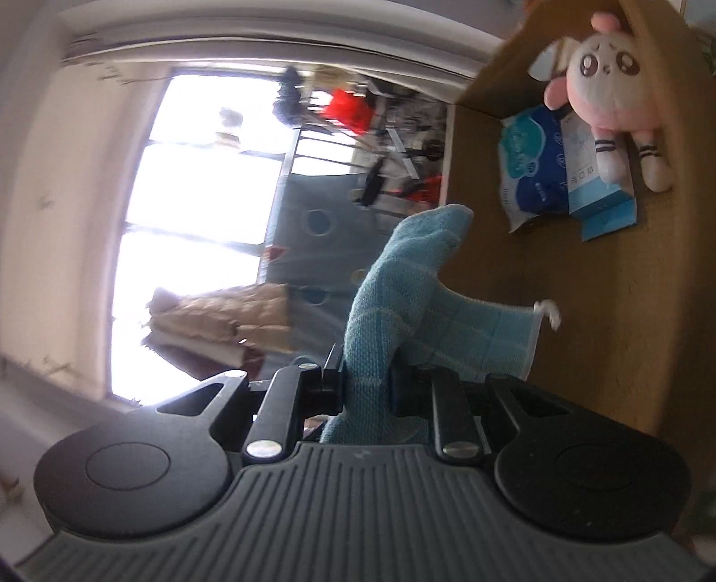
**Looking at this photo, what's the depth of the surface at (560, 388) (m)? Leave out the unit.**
0.29

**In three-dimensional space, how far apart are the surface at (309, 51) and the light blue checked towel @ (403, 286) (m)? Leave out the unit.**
1.58

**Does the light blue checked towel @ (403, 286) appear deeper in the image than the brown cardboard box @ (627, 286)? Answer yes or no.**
no

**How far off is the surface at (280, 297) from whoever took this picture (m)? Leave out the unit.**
2.12

